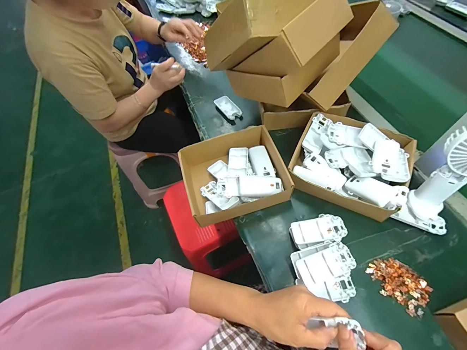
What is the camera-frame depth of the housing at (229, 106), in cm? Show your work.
Edge pixels: (219, 97), (240, 118)
True size across the line of sight ≈ 8.4 cm
Apparent size = √((240 - 219)² + (118 - 97)²) = 30 px
Focal length ≈ 230 px
Depth = focal length · true size / apparent size = 230 · 8.4 / 30 = 64.4 cm
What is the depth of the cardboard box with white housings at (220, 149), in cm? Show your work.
Edge pixels: (185, 189), (282, 159)
True size across the line of sight ≈ 22.9 cm
Apparent size = √((282 - 185)² + (189 - 159)²) = 102 px
Depth = focal length · true size / apparent size = 230 · 22.9 / 102 = 51.6 cm
